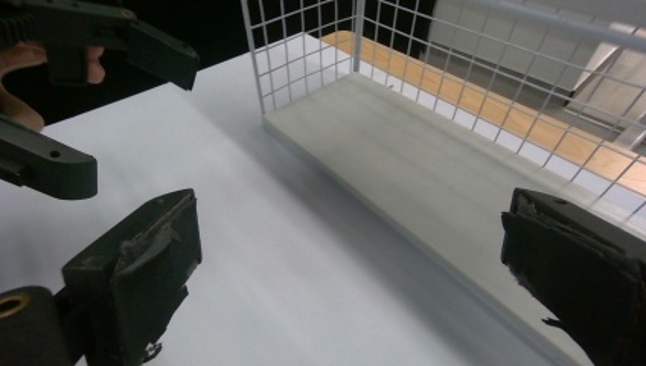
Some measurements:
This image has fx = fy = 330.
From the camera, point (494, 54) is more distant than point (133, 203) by 133.0 cm.
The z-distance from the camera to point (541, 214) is 7.9 cm.
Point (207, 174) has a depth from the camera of 34.6 cm.
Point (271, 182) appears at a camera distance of 33.6 cm.
